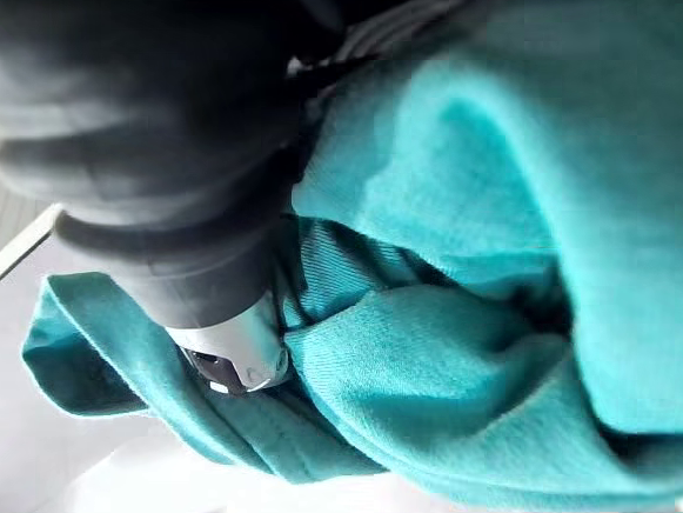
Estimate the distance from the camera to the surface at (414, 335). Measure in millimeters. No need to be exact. 67 millimeters.
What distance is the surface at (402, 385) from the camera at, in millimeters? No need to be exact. 70 millimeters.
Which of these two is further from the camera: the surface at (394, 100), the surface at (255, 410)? The surface at (255, 410).
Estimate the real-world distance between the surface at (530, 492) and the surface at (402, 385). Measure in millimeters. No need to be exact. 31 millimeters.
